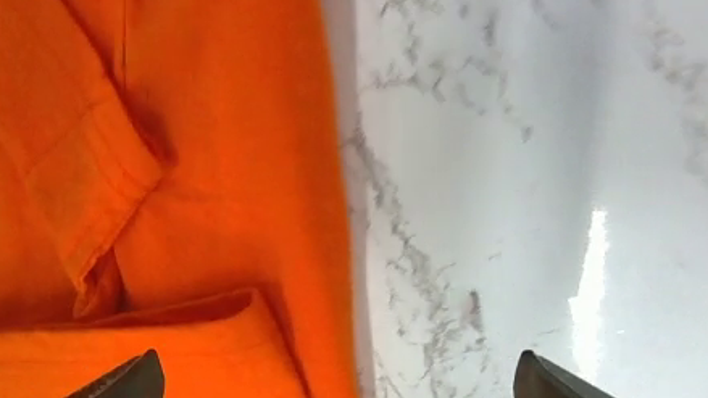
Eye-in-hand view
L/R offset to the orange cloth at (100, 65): left by 3.1 inches
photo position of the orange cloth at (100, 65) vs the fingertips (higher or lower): higher
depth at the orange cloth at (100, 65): 8.2 inches
